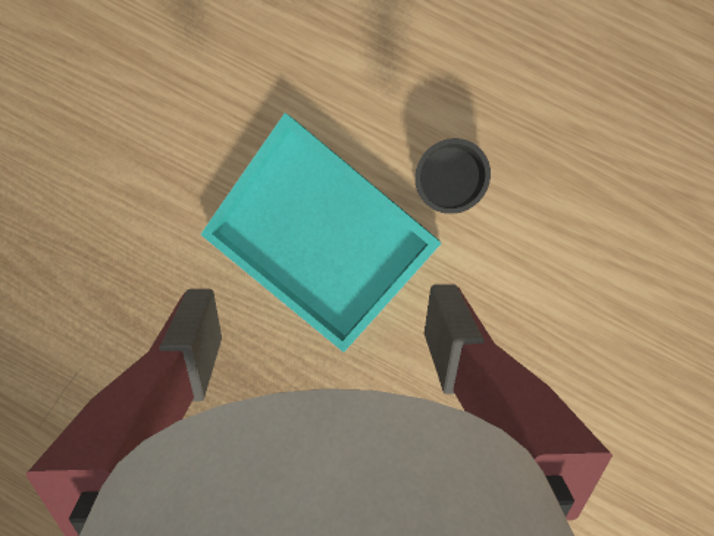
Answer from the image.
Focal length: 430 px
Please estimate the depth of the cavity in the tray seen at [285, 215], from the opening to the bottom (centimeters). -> 0.8
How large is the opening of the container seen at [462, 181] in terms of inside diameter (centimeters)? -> 2.6
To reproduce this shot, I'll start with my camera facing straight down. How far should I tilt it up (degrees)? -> 12
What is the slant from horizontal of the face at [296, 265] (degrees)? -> 0
